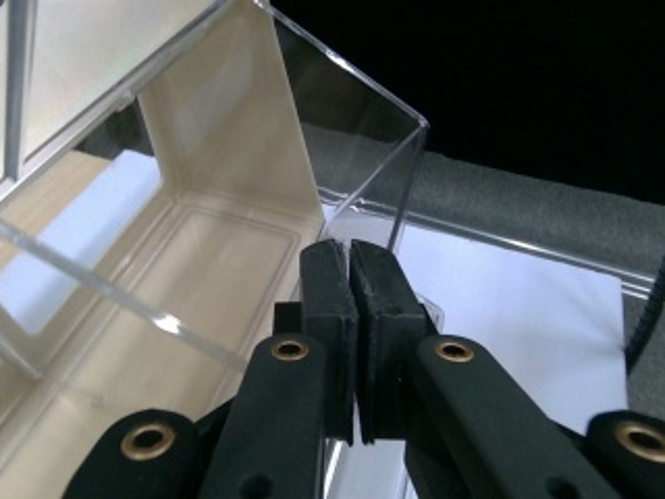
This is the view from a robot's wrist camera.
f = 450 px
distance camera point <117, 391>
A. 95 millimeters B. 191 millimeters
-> B
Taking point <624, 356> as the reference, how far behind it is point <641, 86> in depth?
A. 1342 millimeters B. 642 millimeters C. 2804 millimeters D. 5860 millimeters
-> B
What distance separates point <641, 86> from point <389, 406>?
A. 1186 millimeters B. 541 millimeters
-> A
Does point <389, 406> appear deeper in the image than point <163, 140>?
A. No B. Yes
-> A
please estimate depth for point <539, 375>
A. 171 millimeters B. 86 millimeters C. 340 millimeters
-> C
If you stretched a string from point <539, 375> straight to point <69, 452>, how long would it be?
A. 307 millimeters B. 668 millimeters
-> A
